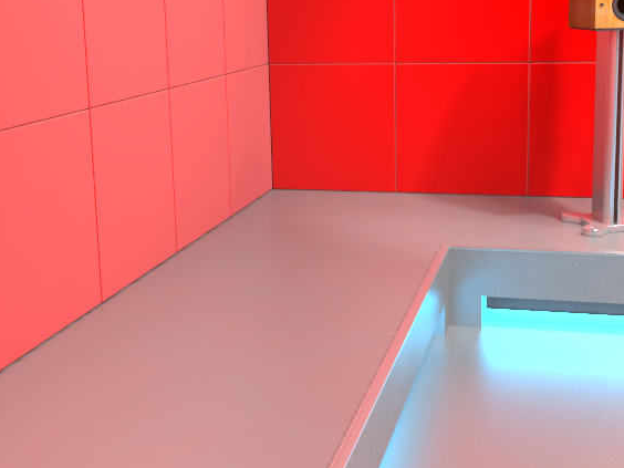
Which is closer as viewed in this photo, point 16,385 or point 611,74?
point 16,385

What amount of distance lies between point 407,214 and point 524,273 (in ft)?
1.99

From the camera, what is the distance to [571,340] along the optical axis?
114 inches

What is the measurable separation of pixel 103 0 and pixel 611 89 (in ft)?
5.17

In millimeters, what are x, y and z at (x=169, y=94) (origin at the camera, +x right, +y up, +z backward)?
(-421, 412, -2883)

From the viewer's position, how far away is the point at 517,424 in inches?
93.0

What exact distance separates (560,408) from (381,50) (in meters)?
1.71

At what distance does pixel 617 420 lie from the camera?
2.37m

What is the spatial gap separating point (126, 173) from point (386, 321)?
32.3 inches

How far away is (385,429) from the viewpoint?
2.01 metres

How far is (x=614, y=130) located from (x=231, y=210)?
1.32 metres

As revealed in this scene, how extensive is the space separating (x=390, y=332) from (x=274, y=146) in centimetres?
175

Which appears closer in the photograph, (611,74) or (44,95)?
(44,95)

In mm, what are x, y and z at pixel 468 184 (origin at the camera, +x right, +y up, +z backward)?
(595, 190, -3725)

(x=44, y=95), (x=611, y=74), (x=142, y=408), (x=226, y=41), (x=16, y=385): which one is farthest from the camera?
(x=226, y=41)

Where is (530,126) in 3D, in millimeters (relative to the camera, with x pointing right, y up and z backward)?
(810, 398, -3616)

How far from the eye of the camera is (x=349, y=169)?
3831 millimetres

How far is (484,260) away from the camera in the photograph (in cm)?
297

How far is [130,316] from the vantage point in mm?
2418

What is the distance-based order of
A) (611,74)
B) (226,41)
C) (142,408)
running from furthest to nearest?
1. (226,41)
2. (611,74)
3. (142,408)

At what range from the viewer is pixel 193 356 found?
7.04ft

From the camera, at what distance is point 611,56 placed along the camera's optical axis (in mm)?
3004

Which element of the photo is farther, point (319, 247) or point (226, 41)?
point (226, 41)
